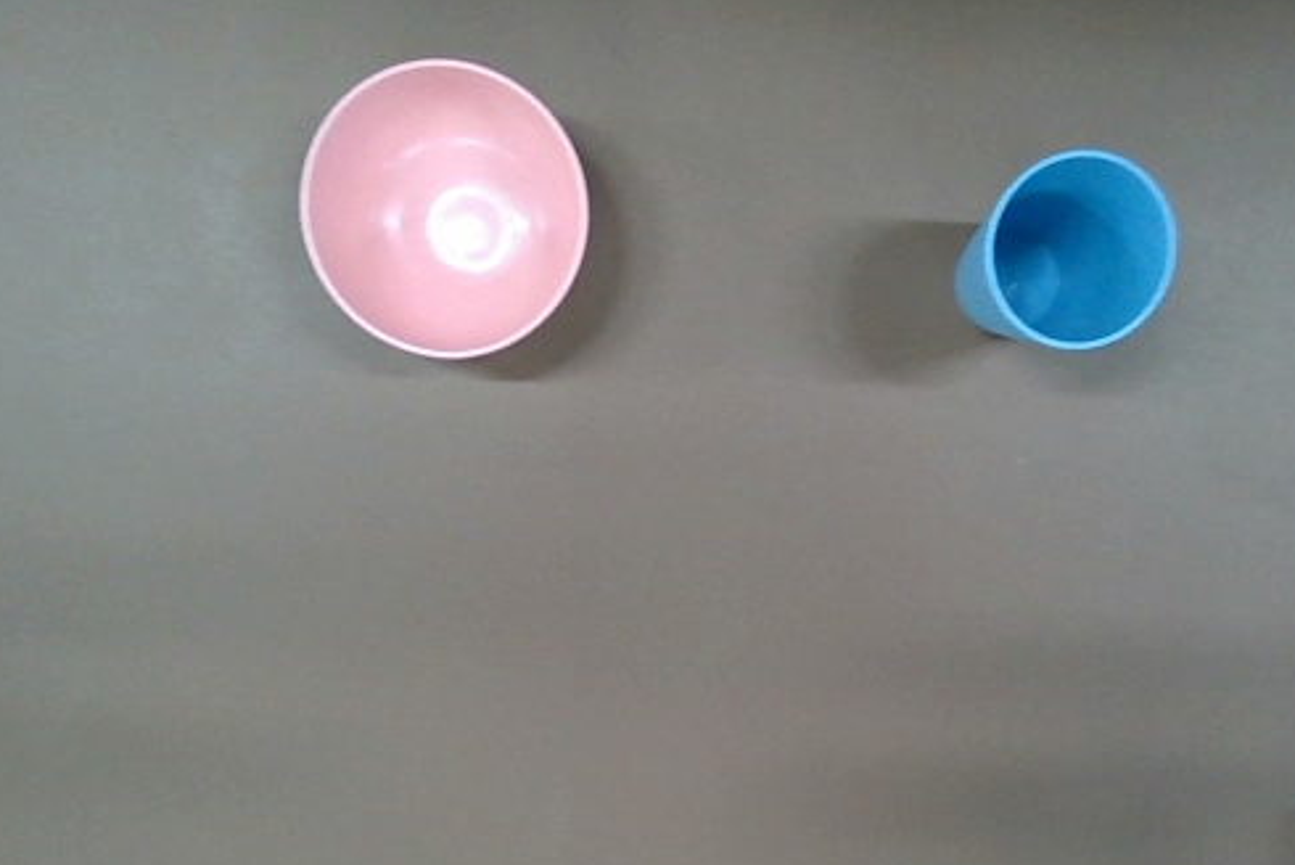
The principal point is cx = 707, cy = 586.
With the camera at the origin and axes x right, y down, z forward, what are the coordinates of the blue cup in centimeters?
18.6, -16.6, 52.8
